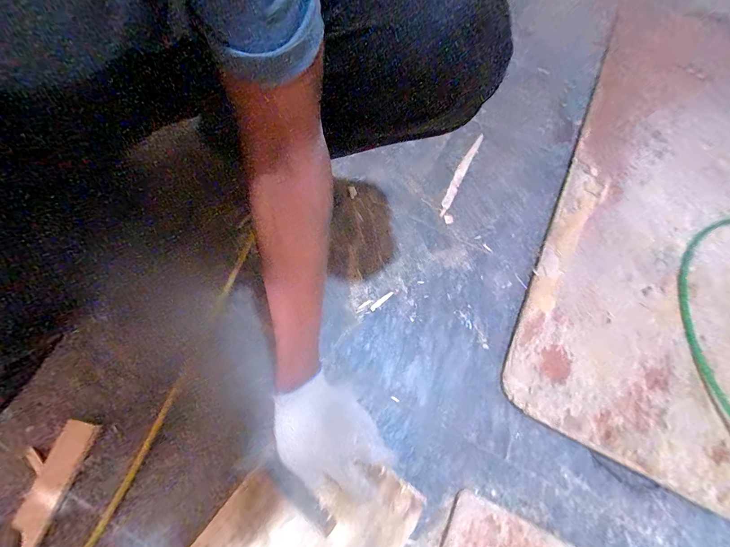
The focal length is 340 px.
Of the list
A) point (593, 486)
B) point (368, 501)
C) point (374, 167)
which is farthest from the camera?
point (374, 167)

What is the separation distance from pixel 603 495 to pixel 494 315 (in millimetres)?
279

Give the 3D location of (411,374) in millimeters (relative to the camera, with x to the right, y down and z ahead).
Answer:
(71, 154, 527)

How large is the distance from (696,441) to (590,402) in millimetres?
146

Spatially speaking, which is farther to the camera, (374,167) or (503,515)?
(374,167)

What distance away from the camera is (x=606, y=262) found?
61.1cm

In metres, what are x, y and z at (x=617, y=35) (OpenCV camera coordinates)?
(0.743, -0.704, 1.015)

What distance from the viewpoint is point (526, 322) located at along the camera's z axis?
55.1 centimetres

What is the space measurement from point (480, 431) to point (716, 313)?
520 mm

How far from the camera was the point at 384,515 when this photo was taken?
0.424m

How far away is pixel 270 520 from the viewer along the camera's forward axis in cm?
43.0

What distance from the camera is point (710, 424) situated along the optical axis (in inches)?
19.50

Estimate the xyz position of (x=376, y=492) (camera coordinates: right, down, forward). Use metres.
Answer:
(0.014, 0.275, 0.433)

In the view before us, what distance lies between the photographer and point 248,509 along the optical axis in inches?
17.09

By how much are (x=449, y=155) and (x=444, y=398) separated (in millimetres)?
485

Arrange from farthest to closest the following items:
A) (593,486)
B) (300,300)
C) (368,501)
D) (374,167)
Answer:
(374,167) > (593,486) > (368,501) > (300,300)

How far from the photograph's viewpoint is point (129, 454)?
1.376 feet

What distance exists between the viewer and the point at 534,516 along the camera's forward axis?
0.459m

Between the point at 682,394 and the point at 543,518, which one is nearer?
the point at 543,518

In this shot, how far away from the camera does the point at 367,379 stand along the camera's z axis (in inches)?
20.55

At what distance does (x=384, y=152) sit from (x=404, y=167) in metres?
0.052

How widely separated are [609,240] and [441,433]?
1.583 feet

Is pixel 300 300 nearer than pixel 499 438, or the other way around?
pixel 300 300
